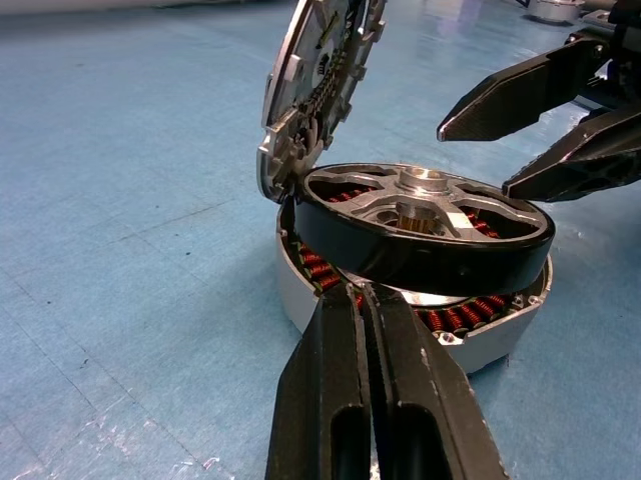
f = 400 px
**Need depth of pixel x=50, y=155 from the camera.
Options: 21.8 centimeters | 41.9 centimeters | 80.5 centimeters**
21.8 centimeters

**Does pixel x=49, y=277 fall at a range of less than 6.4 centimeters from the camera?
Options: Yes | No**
No

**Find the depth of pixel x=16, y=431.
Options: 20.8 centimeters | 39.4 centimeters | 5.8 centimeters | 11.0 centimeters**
11.0 centimeters

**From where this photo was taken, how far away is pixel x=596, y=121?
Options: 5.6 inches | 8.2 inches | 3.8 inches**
5.6 inches

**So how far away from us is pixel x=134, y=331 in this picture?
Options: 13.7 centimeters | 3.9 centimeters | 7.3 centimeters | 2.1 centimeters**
13.7 centimeters

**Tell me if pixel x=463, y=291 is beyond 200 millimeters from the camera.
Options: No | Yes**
No

